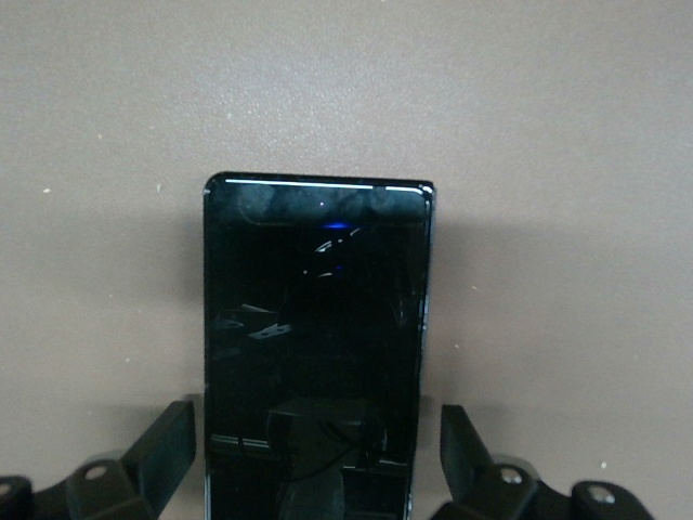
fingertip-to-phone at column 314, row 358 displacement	Left: 0 mm, up: 33 mm and back: 28 mm
